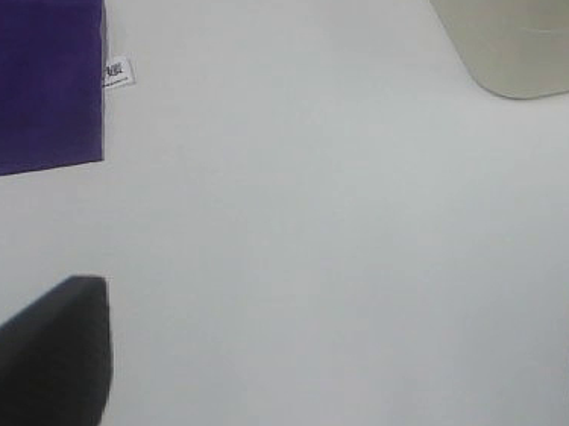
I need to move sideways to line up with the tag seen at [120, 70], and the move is 13.2 cm left.
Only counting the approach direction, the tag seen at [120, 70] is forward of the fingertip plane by 35.8 cm.
